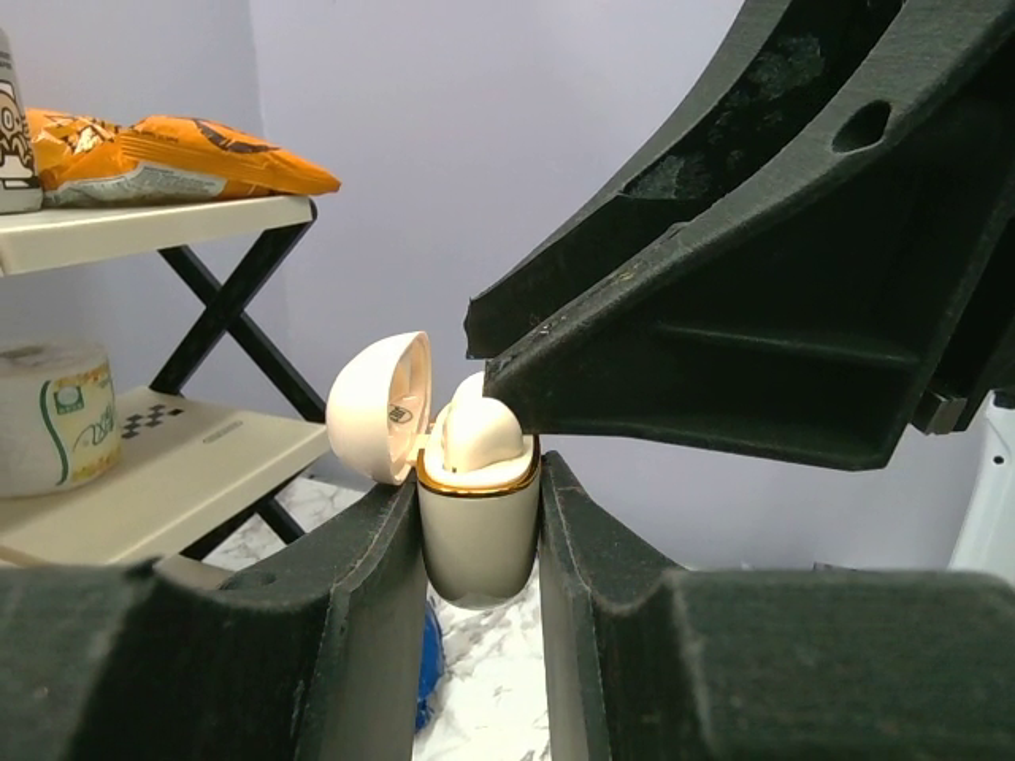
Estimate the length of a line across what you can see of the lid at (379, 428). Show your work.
Actual size ≈ 2.7 cm
Opposite edges: (379, 341), (379, 481)
Size in the image = 481 − 341 = 140 px
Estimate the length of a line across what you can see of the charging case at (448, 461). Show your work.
Actual size ≈ 5.1 cm
Opposite edges: (365, 349), (529, 571)
Size in the image = √((529 − 365)² + (571 − 349)²) = 276 px
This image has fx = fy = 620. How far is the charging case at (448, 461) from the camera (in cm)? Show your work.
Depth = focal length × actual size ÷ size in the image = 620 × 5.1 ÷ 276 = 11.5 cm
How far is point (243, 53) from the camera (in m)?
0.779
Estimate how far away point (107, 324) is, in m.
0.657
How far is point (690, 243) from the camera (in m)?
0.105
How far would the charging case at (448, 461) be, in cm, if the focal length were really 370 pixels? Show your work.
Depth = focal length × actual size ÷ size in the image = 370 × 5.1 ÷ 276 = 6.8 cm
